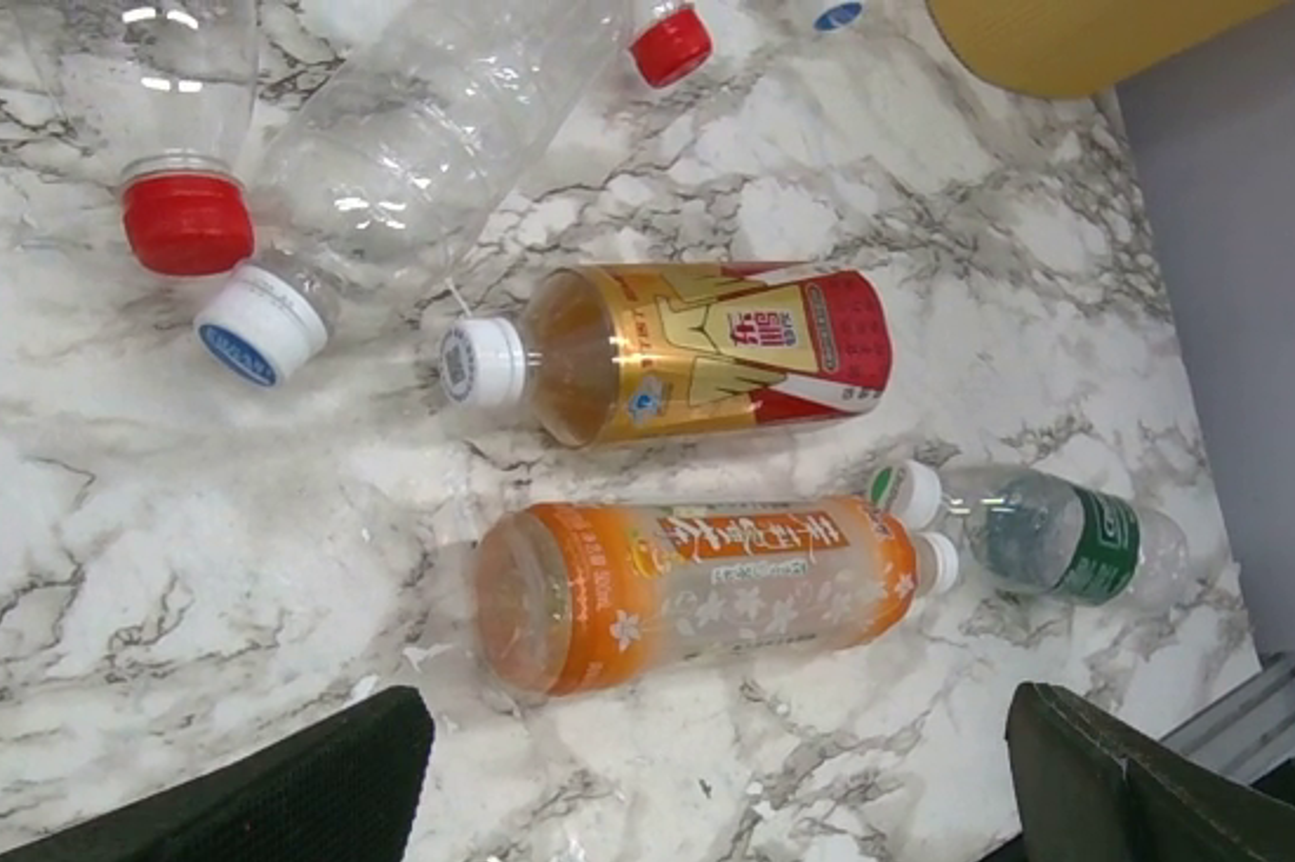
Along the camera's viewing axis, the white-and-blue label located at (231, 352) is 294 millimeters out.
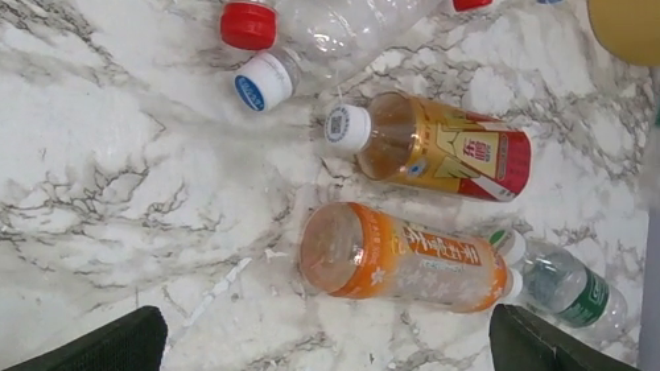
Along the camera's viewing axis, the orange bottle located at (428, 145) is 395 millimeters out.
